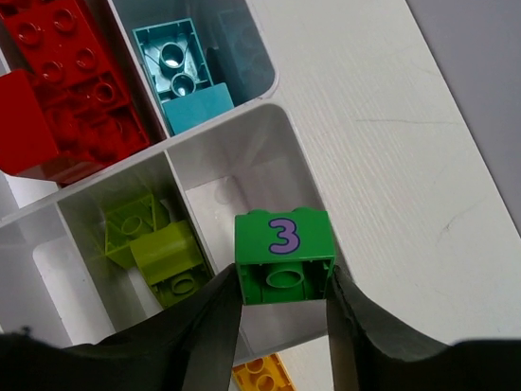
1. Knock the green brick at (283,249) into the dark green lego at (168,255): which way does the dark green lego at (168,255) go on camera, left or right?
left
2. If you rotated the image a half turn, which side of the dark green lego at (168,255) would the green brick at (283,249) be on, right or left?
left
